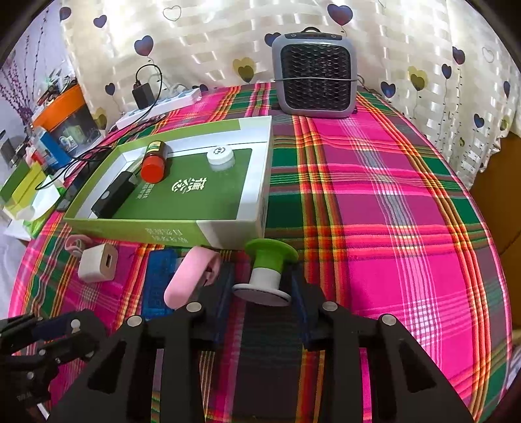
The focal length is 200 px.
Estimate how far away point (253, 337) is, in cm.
10.5
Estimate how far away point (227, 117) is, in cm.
30.2
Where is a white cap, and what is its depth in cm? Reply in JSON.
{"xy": [221, 155], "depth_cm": 18.9}
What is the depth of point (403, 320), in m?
0.091
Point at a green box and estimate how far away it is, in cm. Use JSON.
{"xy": [172, 222], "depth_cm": 12.3}
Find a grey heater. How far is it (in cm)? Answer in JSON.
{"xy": [313, 65], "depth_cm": 19.7}
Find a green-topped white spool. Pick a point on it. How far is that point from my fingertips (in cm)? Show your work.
Where the fingertips would meet: at (260, 273), depth ~ 12.9 cm
Green-topped white spool: at (270, 254), depth ~ 11.2 cm
Ahead = object depth - fingertip depth = 11.2 - 12.9 = -1.7 cm
Right of the fingertips ~ 0.5 cm
Down from the fingertips ~ -1.6 cm
Straight-line distance = sqrt(ahead**2 + right**2 + down**2) = sqrt((-1.7)**2 + 0.5**2 + (-1.6)**2) = 2.4 cm
